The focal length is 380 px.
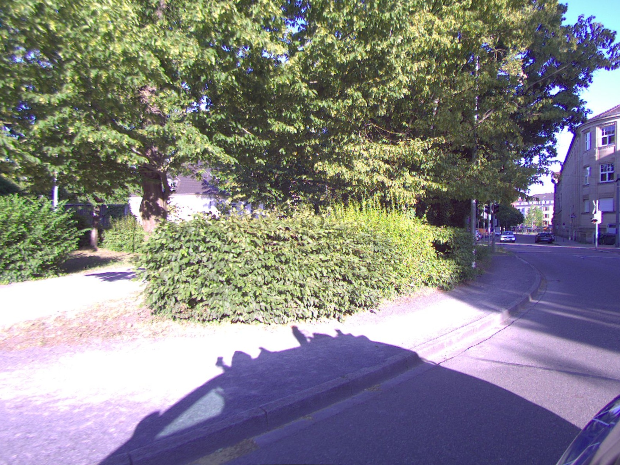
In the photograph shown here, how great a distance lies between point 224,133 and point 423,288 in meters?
5.73

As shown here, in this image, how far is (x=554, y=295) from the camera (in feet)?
31.0

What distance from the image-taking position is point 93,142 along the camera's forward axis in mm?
4505

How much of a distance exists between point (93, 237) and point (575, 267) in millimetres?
21298

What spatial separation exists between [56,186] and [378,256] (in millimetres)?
5048

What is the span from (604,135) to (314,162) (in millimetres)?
58582

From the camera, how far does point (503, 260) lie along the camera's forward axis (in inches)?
686

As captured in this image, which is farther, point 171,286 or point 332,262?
point 332,262

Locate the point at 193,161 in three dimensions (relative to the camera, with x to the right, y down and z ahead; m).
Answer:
(-1.45, -0.85, 4.72)

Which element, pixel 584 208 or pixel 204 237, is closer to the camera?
pixel 204 237

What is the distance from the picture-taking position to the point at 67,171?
501 centimetres

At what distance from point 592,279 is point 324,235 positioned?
1091 cm

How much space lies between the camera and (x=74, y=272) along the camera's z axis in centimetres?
1088

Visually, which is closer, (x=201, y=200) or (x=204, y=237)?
(x=204, y=237)

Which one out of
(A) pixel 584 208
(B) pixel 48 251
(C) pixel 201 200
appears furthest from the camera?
(A) pixel 584 208

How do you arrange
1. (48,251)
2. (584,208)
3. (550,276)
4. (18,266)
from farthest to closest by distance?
(584,208) → (550,276) → (48,251) → (18,266)

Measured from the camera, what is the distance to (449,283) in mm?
9391

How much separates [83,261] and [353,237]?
1163cm

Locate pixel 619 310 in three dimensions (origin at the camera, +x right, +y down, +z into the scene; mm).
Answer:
(5878, 1429, 7556)

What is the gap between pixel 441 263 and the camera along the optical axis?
8.92 metres

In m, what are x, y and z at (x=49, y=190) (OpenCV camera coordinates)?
(-3.74, -0.58, 5.37)

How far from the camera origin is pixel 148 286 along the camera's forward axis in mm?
5115

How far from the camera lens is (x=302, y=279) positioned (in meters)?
5.42
